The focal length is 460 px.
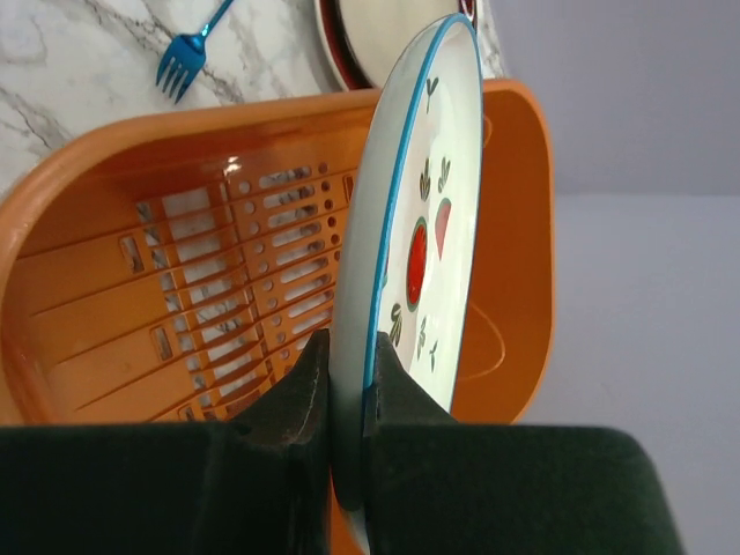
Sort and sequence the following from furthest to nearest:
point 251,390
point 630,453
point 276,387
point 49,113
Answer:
point 251,390, point 49,113, point 276,387, point 630,453

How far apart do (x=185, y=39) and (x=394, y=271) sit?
10.22 inches

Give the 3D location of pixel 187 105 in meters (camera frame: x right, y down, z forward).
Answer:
(-0.132, -0.124, 0.320)

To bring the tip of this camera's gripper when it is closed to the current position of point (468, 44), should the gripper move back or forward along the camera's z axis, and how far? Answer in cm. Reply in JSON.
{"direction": "forward", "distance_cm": 2.5}

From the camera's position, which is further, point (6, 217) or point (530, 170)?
point (530, 170)

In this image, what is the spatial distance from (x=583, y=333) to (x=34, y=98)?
0.537 m

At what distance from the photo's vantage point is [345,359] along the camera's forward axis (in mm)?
98

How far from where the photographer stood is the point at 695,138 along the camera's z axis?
0.548 meters

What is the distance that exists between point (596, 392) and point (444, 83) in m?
0.398

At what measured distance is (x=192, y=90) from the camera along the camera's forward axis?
1.051 feet

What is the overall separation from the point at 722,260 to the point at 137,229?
591 mm

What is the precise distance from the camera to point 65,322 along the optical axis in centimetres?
26.5

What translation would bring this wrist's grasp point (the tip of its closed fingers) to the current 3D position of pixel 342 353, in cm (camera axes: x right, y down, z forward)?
(0.0, -0.4, -5.1)

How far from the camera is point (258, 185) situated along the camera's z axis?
350mm

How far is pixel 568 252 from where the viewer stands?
0.623 metres

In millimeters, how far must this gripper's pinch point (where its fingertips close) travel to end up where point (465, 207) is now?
140

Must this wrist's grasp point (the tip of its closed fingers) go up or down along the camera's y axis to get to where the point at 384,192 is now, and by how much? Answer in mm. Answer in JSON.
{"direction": "up", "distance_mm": 39}

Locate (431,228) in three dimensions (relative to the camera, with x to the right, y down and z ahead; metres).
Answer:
(0.028, -0.024, 0.216)

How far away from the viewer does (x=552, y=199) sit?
38.1cm

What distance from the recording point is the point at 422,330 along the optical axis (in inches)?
8.91

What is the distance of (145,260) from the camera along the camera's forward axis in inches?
11.57

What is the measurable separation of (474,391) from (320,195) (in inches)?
9.05

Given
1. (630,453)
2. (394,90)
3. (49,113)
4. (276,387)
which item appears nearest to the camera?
(630,453)

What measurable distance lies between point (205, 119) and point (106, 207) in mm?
151

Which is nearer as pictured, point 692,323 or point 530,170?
point 530,170

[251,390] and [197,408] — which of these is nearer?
[197,408]

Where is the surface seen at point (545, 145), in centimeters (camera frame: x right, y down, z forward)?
(13.7, -10.7, 35.9)
